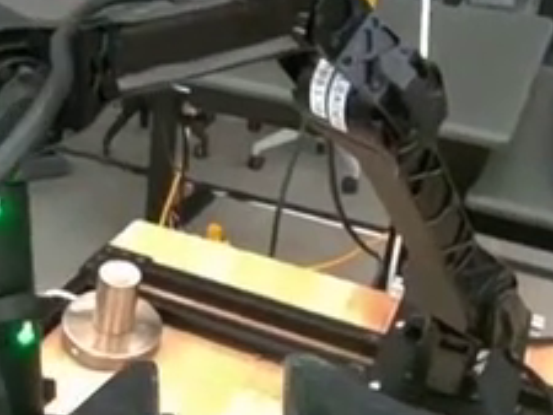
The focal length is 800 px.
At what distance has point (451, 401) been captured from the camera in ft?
2.45

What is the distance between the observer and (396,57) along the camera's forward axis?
475 millimetres

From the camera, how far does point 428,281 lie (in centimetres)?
65.7

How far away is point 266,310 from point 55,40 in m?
0.56

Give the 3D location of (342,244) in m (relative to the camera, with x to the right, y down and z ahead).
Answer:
(0.212, 0.130, 2.803)

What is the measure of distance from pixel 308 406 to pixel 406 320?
720 mm

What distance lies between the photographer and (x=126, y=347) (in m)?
0.76

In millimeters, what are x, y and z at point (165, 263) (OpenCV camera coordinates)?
(-130, 66, 918)

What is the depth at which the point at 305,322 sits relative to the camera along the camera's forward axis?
0.84 metres

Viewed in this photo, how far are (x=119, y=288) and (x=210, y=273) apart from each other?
18.8 cm

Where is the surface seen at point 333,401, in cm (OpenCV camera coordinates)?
(0.6, 2.2, 9.0)

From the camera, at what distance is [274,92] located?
1.10m

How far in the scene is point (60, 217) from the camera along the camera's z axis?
2673mm

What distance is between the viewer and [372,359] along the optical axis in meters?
0.81

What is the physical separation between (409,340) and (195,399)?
0.21m

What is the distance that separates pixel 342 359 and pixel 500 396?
0.15 metres

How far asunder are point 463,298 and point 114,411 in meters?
0.61

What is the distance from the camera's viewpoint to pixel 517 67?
3.974 ft
